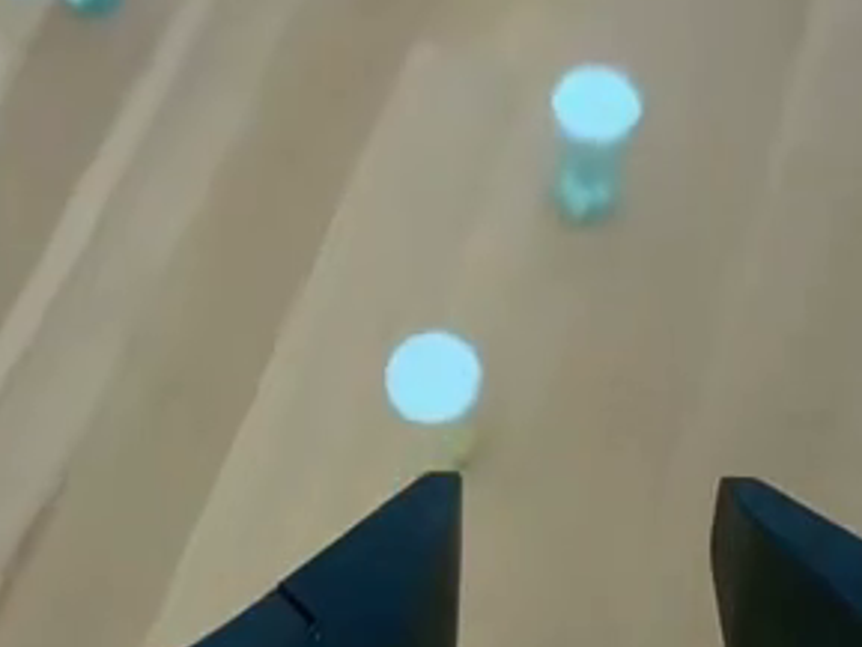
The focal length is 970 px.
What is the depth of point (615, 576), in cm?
30.8
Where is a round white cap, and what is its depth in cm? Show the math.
Pixel: (431, 377)
Edge pixels: (386, 377), (478, 377)
Span in the image = 478 - 386 = 92 px
Physical span ~ 2.5 cm
Distance = focal length * physical span / span in the image = 970 * 2.5 / 92 = 26.4 cm
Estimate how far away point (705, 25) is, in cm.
37.3
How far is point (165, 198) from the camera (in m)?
0.352
